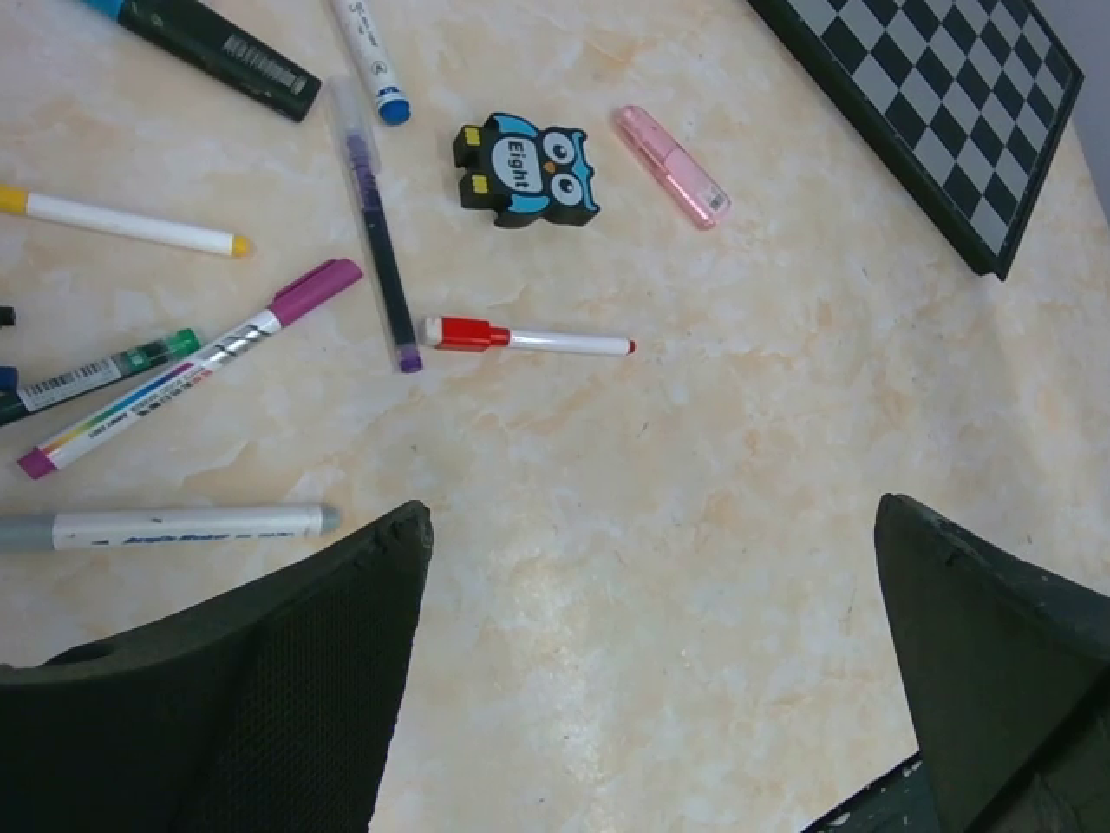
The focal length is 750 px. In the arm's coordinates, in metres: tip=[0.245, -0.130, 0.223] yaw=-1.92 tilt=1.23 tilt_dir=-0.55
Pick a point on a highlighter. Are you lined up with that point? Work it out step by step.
Highlighter: pixel (243, 77)
Where the gripper would land if lowered vertically: (410, 588)
Offset right in the picture ≈ -0.098 m
Offset up in the picture ≈ 0.207 m
Picture right, in the arm's axes = (cos(yaw), sin(yaw)) = (cos(-1.92), sin(-1.92)) = (-0.342, -0.940)
Picture up, in the arm's axes = (-sin(yaw), cos(yaw)) = (0.940, -0.342)
Move = offset right × picture right + offset up × picture up = -0.098 × (-0.342, -0.940) + 0.207 × (0.940, -0.342) = (0.228, 0.021) m
Goal = tip + move = (0.245, -0.130) + (0.228, 0.021) = (0.473, -0.109) m
Distance to move = √(0.228² + 0.021²) = 0.229 m
Lined up (within 0.02 m)? 0.229 ≥ 0.02, so no
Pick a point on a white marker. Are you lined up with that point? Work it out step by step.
White marker: pixel (70, 530)
Where the gripper would land if lowered vertically: (410, 588)
Offset right in the picture ≈ -0.121 m
Offset up in the picture ≈ 0.013 m
Picture right, in the arm's axes = (cos(yaw), sin(yaw)) = (cos(-1.92), sin(-1.92)) = (-0.342, -0.940)
Picture up, in the arm's axes = (-sin(yaw), cos(yaw)) = (0.940, -0.342)
Move = offset right × picture right + offset up × picture up = -0.121 × (-0.342, -0.940) + 0.013 × (0.940, -0.342) = (0.054, 0.109) m
Goal = tip + move = (0.245, -0.130) + (0.054, 0.109) = (0.299, -0.021) m
Distance to move = √(0.054² + 0.109²) = 0.122 m
Lined up (within 0.02 m)? 0.122 ≥ 0.02, so no
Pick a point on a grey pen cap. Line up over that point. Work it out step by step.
Grey pen cap: pixel (14, 533)
Where the gripper would land if lowered vertically: (410, 588)
Offset right in the picture ≈ -0.136 m
Offset up in the picture ≈ 0.010 m
Picture right, in the arm's axes = (cos(yaw), sin(yaw)) = (cos(-1.92), sin(-1.92)) = (-0.342, -0.940)
Picture up, in the arm's axes = (-sin(yaw), cos(yaw)) = (0.940, -0.342)
Move = offset right × picture right + offset up × picture up = -0.136 × (-0.342, -0.940) + 0.010 × (0.940, -0.342) = (0.056, 0.124) m
Goal = tip + move = (0.245, -0.130) + (0.056, 0.124) = (0.301, -0.006) m
Distance to move = √(0.056² + 0.124²) = 0.136 m
Lined up to begin with (within 0.02 m)? 0.136 ≥ 0.02, so no
